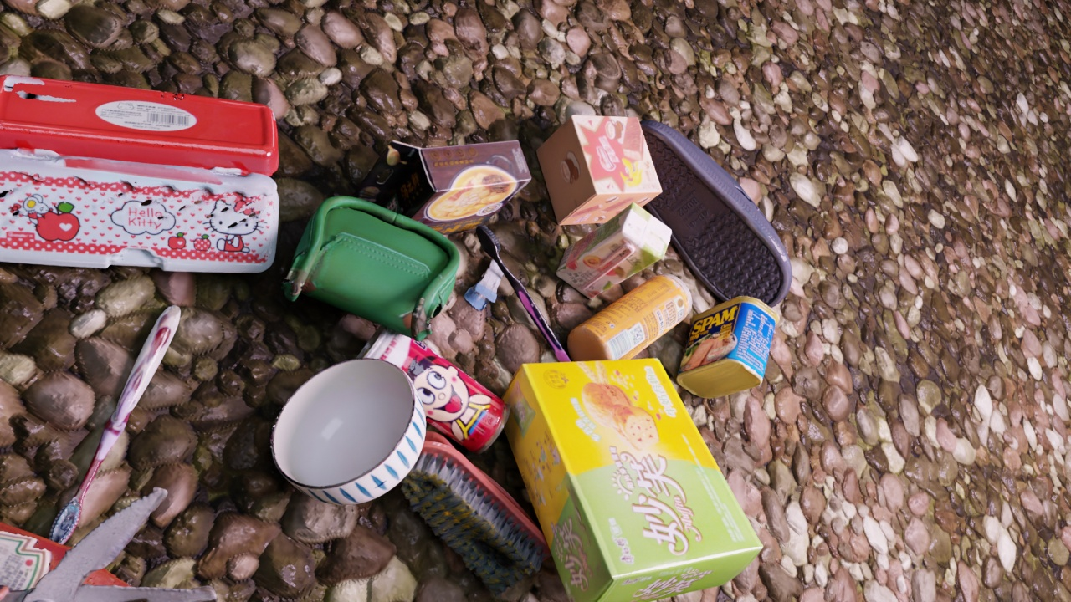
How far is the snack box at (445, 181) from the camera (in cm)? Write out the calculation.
Endpoints: (360, 188), (526, 186)
Real size: about 15.2 cm
Size in the image = sqrt((526 - 360)^2 + (188 - 186)^2) = 166 px
Focal length: about 770 px
Distance from the camera = focal length * real size / size in the image = 770 * 15.2 / 166 = 70.5 cm
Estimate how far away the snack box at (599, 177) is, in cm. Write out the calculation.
Endpoints: (575, 115), (610, 220)
Real size: about 12.1 cm
Size in the image = sqrt((610 - 575)^2 + (220 - 115)^2) = 111 px
Distance from the camera = focal length * real size / size in the image = 770 * 12.1 / 111 = 83.9 cm
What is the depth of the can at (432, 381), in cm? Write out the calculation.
Endpoints: (369, 341), (497, 437)
Real size: about 13.8 cm
Size in the image = sqrt((497 - 369)^2 + (437 - 341)^2) = 160 px
Distance from the camera = focal length * real size / size in the image = 770 * 13.8 / 160 = 66.4 cm
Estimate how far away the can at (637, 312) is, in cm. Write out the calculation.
Endpoints: (574, 360), (687, 286)
Real size: about 14.1 cm
Size in the image = sqrt((687 - 574)^2 + (360 - 286)^2) = 135 px
Distance from the camera = focal length * real size / size in the image = 770 * 14.1 / 135 = 80.4 cm
